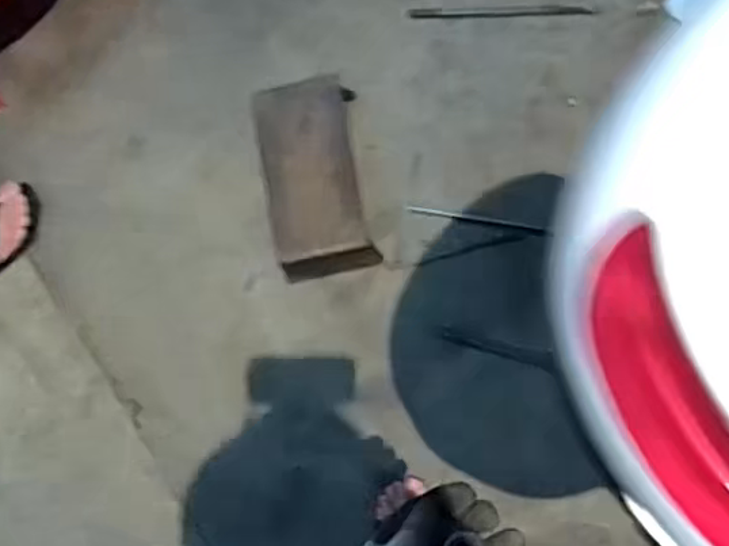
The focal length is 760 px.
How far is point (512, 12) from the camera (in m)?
1.385
